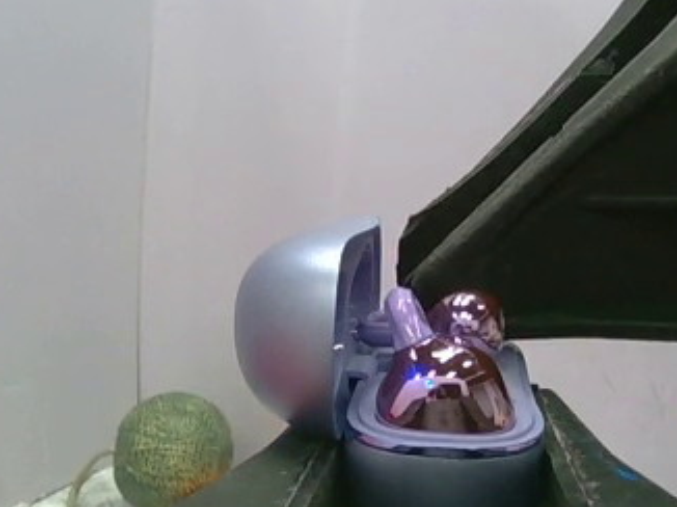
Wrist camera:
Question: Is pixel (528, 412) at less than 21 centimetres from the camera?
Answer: Yes

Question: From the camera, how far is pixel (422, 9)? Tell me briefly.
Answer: It's 78.0 centimetres away.

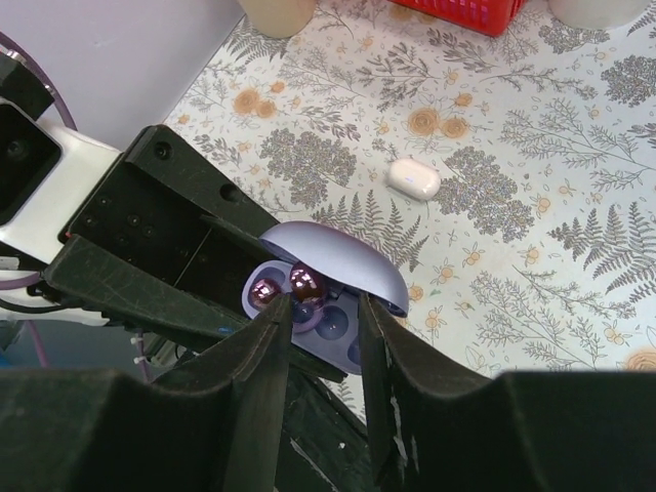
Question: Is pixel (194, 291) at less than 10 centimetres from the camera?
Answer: No

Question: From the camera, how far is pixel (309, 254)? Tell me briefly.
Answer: It's 14.4 centimetres away.

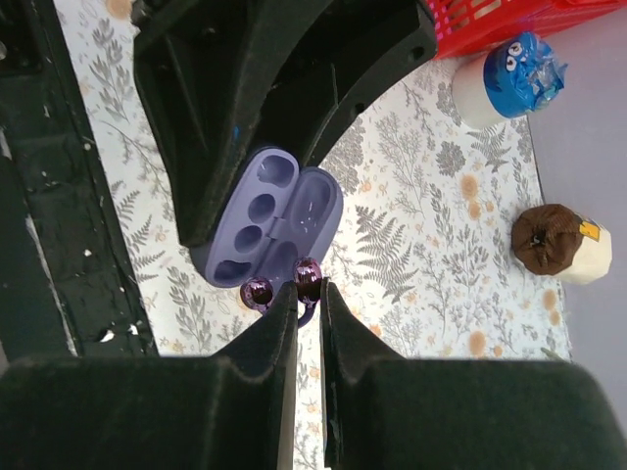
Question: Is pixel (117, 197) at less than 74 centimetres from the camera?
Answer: Yes

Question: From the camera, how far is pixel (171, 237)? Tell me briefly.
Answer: It's 44.0 centimetres away.

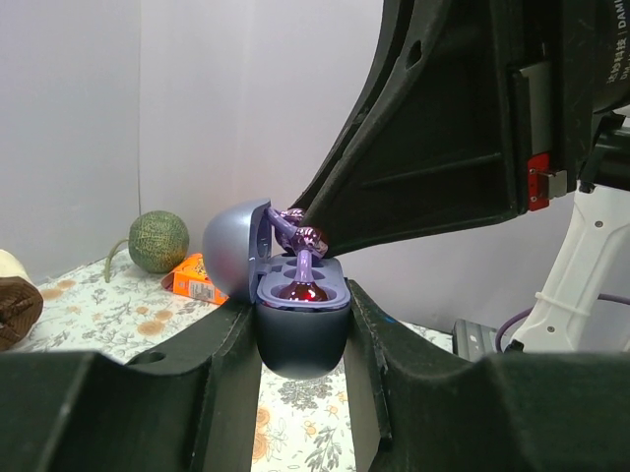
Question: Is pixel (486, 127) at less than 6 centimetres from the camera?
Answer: No

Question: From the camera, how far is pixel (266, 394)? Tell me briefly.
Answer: It's 51.3 centimetres away.

